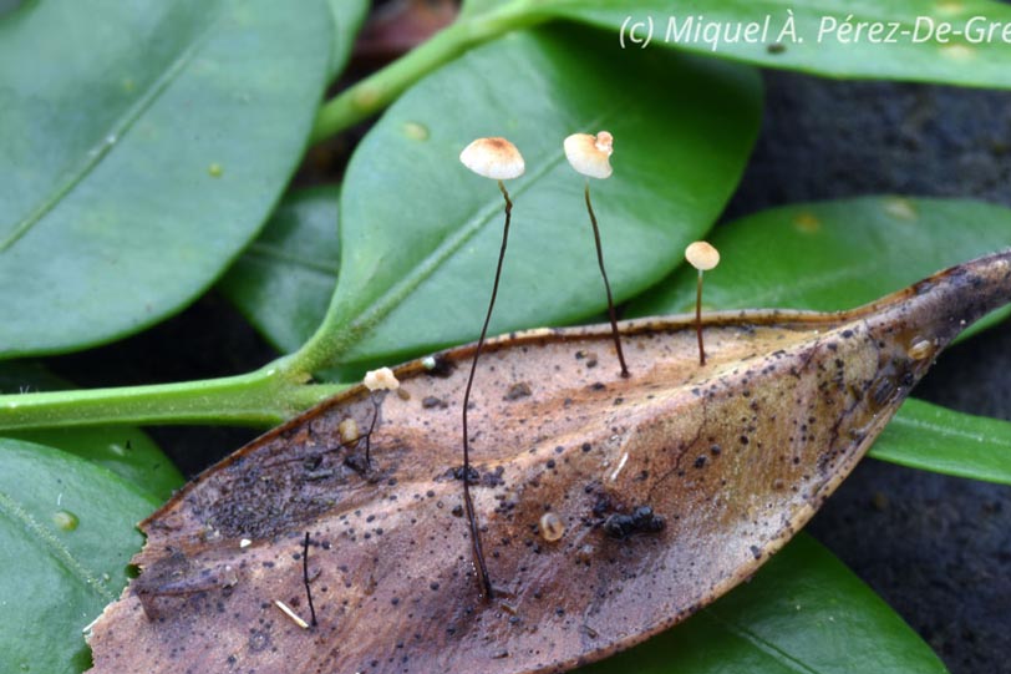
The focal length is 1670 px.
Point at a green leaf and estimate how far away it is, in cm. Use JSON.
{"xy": [550, 227], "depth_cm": 4.2}
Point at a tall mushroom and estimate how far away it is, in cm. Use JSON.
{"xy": [501, 170], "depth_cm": 3.5}
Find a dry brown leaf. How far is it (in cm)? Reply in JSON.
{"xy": [540, 500], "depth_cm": 3.6}
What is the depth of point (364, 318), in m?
0.041
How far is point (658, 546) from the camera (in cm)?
3.6
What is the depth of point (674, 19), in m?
0.043
